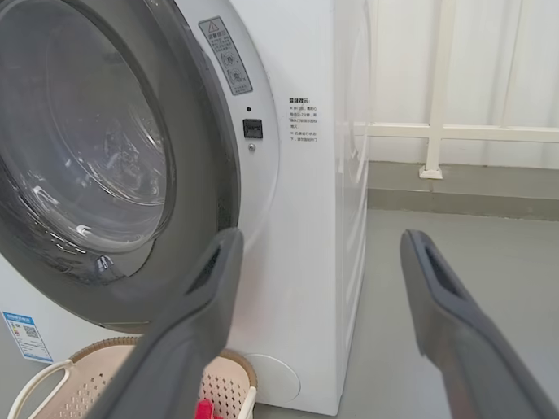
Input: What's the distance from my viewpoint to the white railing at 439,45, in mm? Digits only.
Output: 1015
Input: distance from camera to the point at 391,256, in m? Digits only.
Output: 0.958
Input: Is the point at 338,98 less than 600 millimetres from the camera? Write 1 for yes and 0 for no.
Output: 1
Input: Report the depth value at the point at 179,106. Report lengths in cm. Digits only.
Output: 36.7
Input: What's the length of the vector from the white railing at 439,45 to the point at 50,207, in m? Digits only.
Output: 0.969
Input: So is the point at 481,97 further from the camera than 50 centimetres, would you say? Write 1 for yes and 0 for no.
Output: 1
